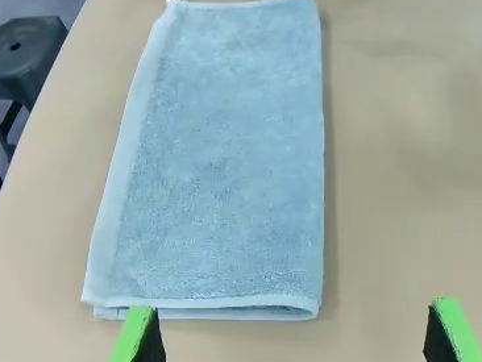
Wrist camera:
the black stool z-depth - 1122 mm
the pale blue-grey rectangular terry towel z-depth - 358 mm
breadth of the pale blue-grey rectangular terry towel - 180 mm
